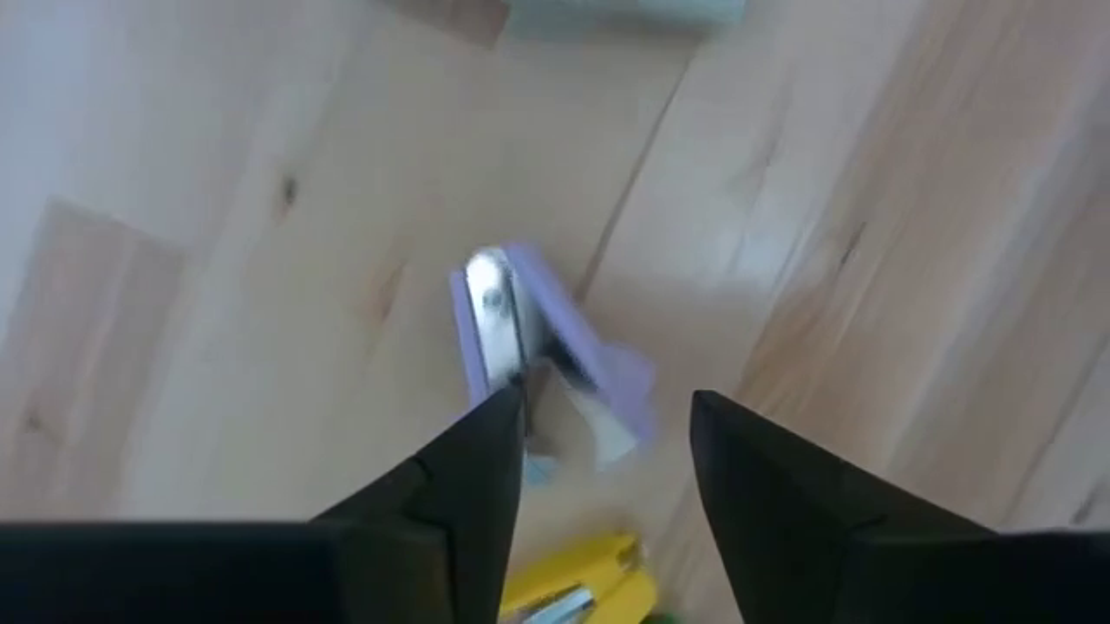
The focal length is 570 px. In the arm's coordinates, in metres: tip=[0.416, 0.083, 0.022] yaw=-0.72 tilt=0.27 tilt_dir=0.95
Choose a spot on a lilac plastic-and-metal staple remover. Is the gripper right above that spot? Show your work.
Lilac plastic-and-metal staple remover: at (522, 323)
Spot straight below the gripper: (604, 383)
Offset right in the picture ≈ -0.020 m
Offset up in the picture ≈ 0.015 m
Picture right, in the arm's axes = (cos(yaw), sin(yaw)) = (cos(-0.72), sin(-0.72)) = (0.752, -0.659)
Picture up, in the arm's axes = (-sin(yaw), cos(yaw)) = (0.659, 0.752)
Move = offset right × picture right + offset up × picture up = -0.020 × (0.752, -0.659) + 0.015 × (0.659, 0.752) = (-0.005, 0.024) m
New position = tip + move = (0.416, 0.083) + (-0.005, 0.024) = (0.411, 0.107) m
Distance to move = √((-0.005)² + 0.024²) = 0.025 m
Lined up (within 0.02 m)? 0.025 ≥ 0.02, so no
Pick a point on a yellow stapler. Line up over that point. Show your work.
Yellow stapler: at (587, 586)
Spot straight below the gripper: (604, 383)
Offset right in the picture ≈ -0.005 m
Offset up in the picture ≈ -0.048 m
Picture right, in the arm's axes = (cos(yaw), sin(yaw)) = (cos(-0.72), sin(-0.72)) = (0.752, -0.659)
Picture up, in the arm's axes = (-sin(yaw), cos(yaw)) = (0.659, 0.752)
Move = offset right × picture right + offset up × picture up = -0.005 × (0.752, -0.659) + (-0.048) × (0.659, 0.752) = (-0.035, -0.033) m
New position = tip + move = (0.416, 0.083) + (-0.035, -0.033) = (0.381, 0.050) m
Distance to move = √((-0.035)² + (-0.033)²) = 0.048 m
Already lined up (within 0.02 m)? 0.048 ≥ 0.02, so no
